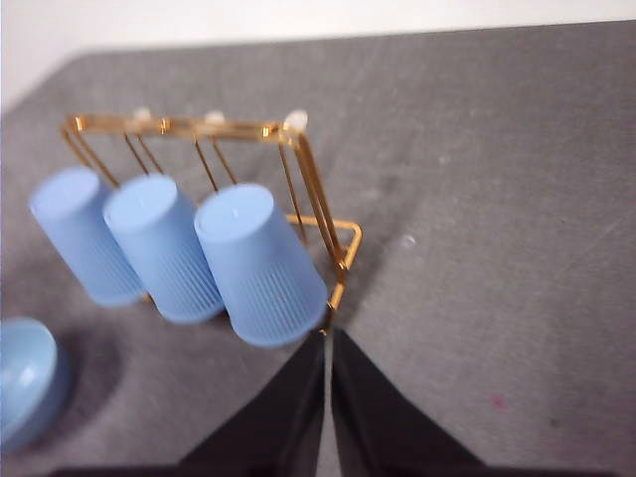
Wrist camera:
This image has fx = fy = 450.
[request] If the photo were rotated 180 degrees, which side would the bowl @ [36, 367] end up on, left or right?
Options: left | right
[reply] right
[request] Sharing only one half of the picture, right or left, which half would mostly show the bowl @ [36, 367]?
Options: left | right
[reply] left
